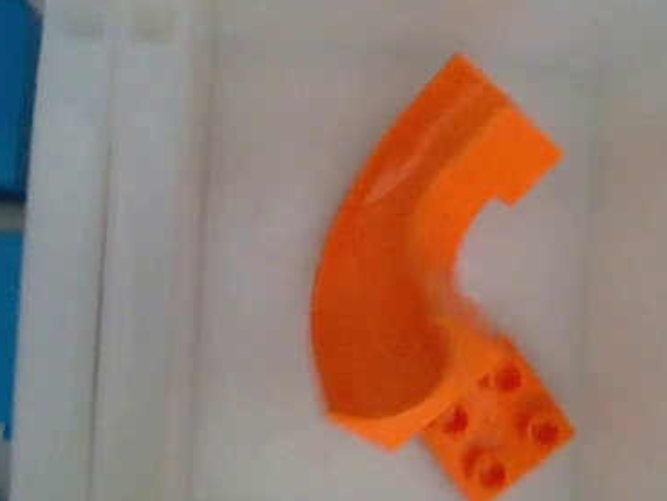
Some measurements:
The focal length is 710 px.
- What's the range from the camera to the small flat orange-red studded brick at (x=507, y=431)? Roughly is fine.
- About 17 cm.
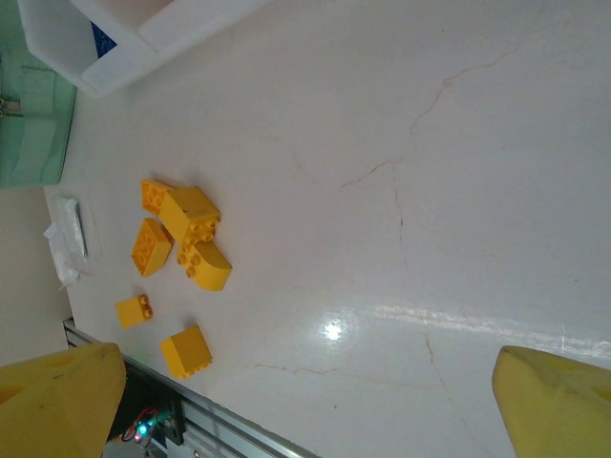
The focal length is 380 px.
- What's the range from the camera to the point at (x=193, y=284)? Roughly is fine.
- About 38 cm.
